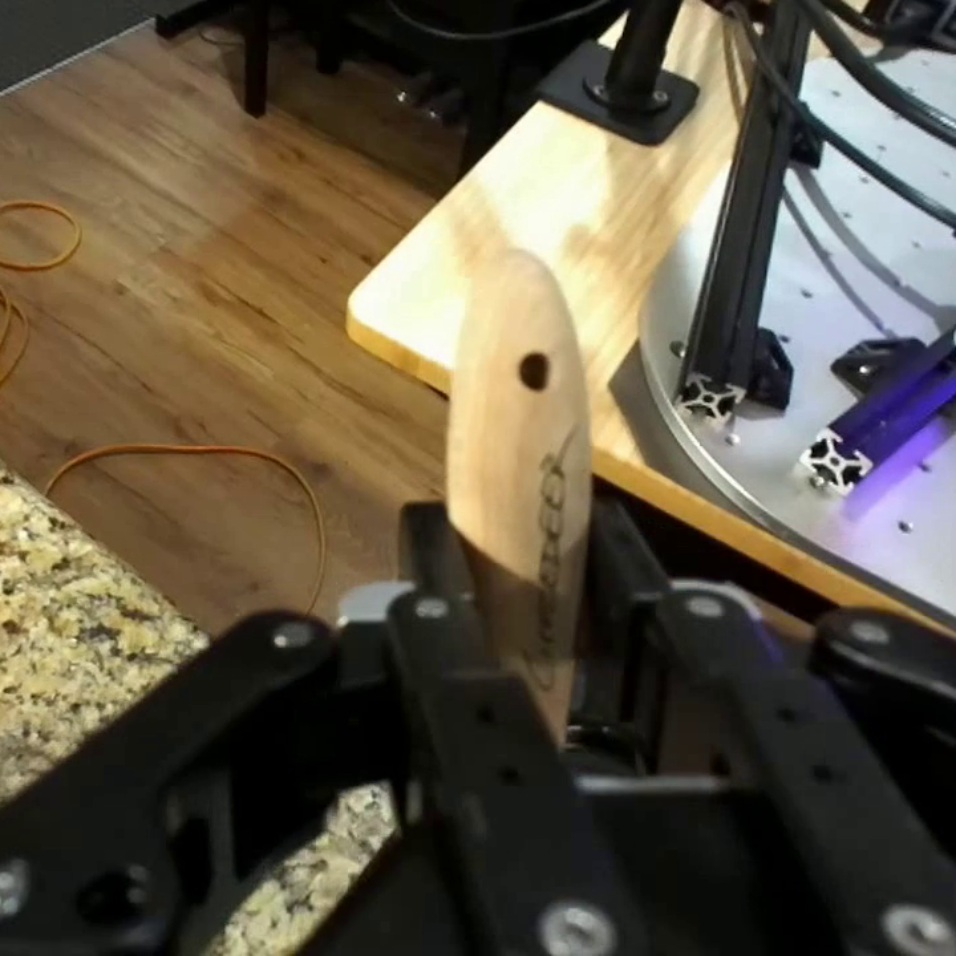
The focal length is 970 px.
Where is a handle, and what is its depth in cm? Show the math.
Position in the image: (517, 400)
Edge pixels: (445, 486), (591, 492)
Size in pixels = sqrt((591 - 445)^2 + (492 - 486)^2) = 146 px
Actual size: about 2.3 cm
Distance from the camera = focal length * actual size / size in pixels = 970 * 2.3 / 146 = 15.3 cm
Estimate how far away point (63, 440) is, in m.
1.51
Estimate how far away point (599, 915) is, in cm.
7.0
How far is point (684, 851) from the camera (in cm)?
8.7
